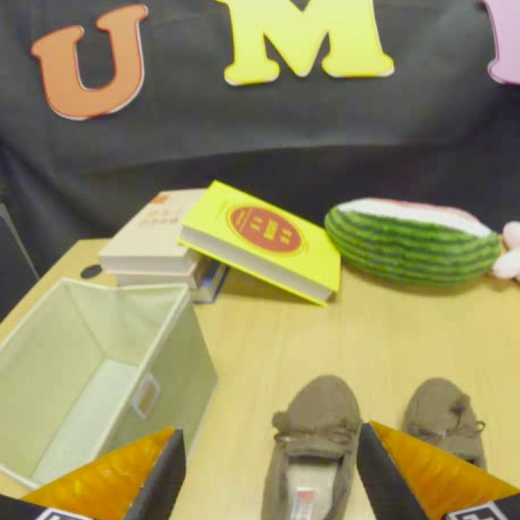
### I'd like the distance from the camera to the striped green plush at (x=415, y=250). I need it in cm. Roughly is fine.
52cm

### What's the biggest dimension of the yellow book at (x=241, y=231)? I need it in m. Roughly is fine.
0.26m

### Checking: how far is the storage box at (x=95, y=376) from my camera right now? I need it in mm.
469mm

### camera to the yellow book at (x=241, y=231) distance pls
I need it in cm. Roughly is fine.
57cm

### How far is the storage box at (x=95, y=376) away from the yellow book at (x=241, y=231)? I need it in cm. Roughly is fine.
34cm

